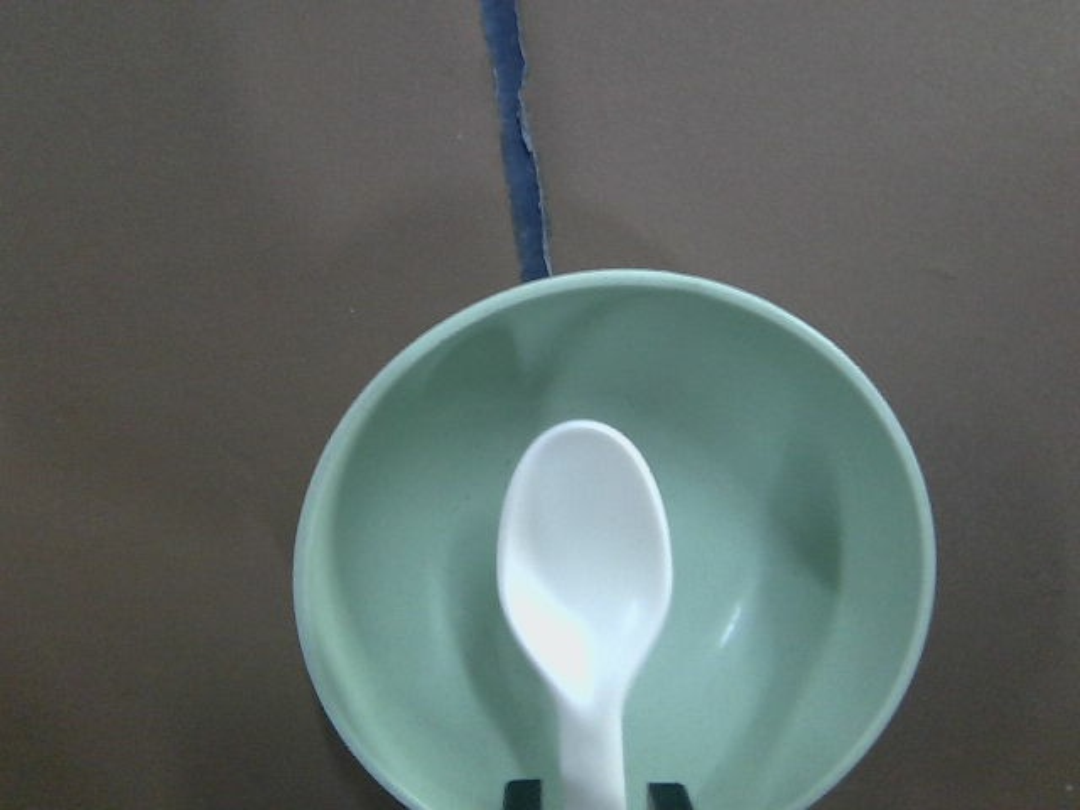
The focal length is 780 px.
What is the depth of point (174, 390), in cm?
21.3
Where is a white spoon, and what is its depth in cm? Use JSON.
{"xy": [581, 557], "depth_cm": 18.1}
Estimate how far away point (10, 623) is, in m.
0.226
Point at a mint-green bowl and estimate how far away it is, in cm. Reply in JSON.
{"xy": [793, 505], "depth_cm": 19.7}
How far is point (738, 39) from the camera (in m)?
0.196
